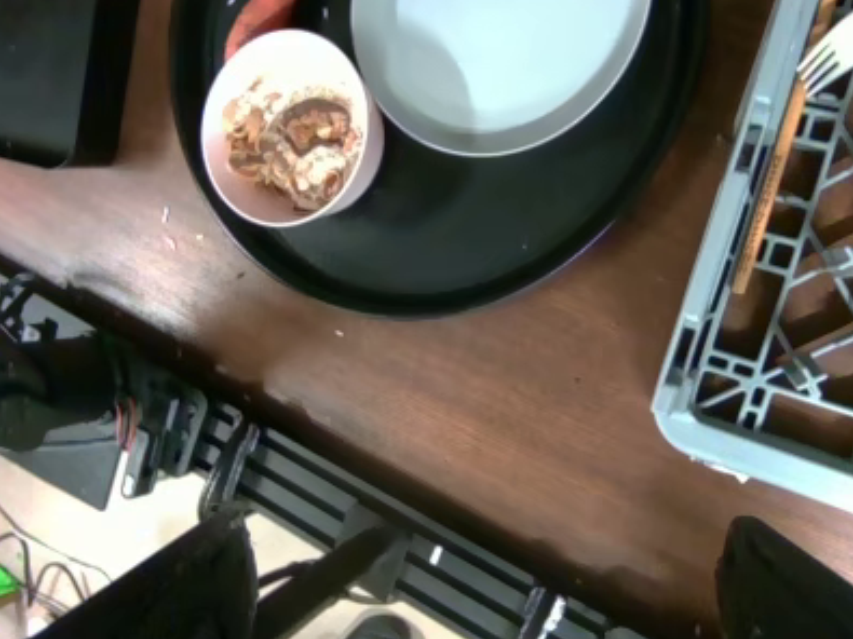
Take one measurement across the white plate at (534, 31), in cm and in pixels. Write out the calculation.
True span ≈ 18.0 cm
Edges: (353, 31), (642, 31)
Span in pixels = 642 - 353 = 289 px
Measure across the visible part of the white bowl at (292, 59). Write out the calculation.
True span ≈ 11.6 cm
Edges: (209, 174), (364, 87)
Span in pixels = sqrt((364 - 209)^2 + (174 - 87)^2) = 178 px
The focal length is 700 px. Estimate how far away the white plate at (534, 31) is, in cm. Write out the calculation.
Depth = focal length * true span / span in pixels = 700 * 18.0 / 289 = 43.6 cm
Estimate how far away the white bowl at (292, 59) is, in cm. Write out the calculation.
Depth = focal length * true span / span in pixels = 700 * 11.6 / 178 = 45.6 cm
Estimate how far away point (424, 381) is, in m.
0.454
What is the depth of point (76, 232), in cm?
55.5
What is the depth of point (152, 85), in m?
0.526
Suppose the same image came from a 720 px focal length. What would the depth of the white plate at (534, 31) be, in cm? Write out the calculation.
Depth = focal length * true span / span in pixels = 720 * 18.0 / 289 = 44.8 cm
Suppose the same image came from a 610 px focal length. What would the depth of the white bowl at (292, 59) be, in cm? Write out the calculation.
Depth = focal length * true span / span in pixels = 610 * 11.6 / 178 = 39.8 cm
